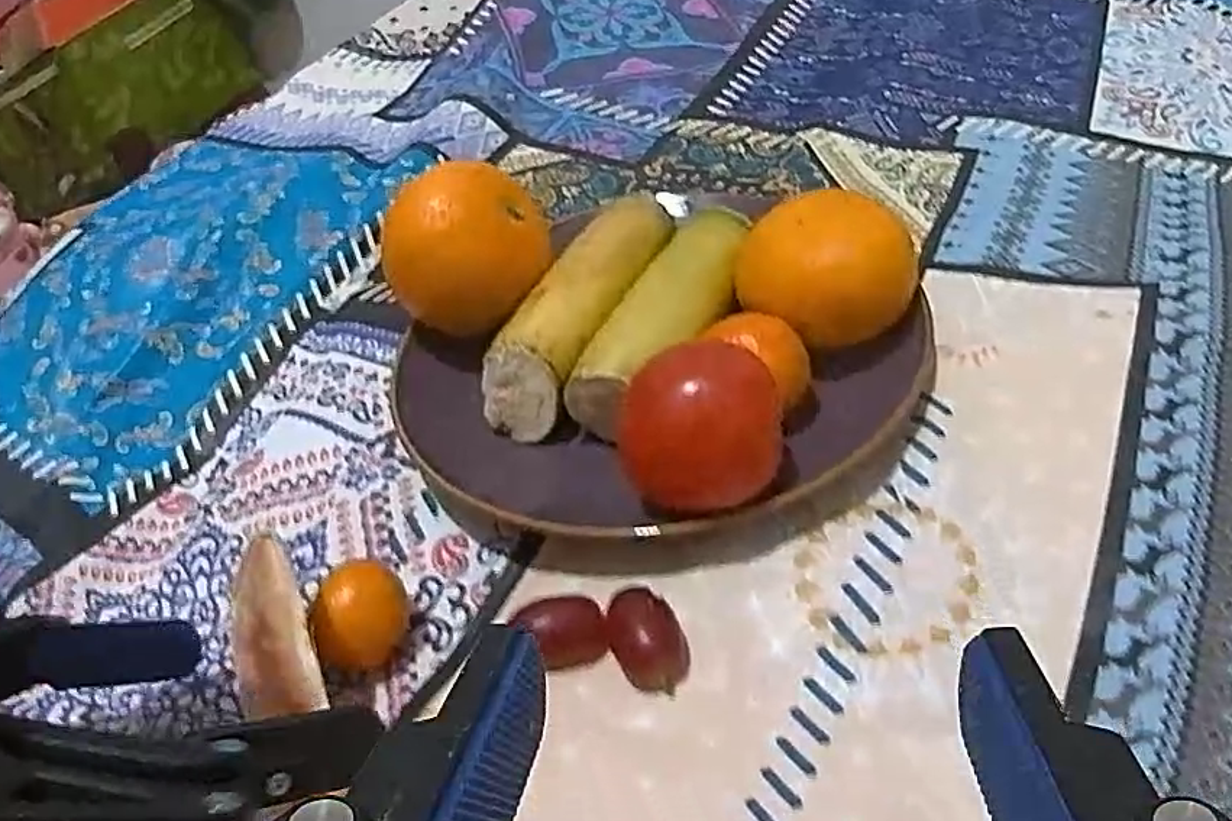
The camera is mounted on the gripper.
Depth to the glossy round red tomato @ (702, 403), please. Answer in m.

About 0.238 m

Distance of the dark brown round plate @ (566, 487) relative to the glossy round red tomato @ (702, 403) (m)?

About 0.064 m

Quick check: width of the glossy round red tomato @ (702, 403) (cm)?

About 4.4 cm

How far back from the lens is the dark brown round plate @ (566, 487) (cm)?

About 27.6 cm

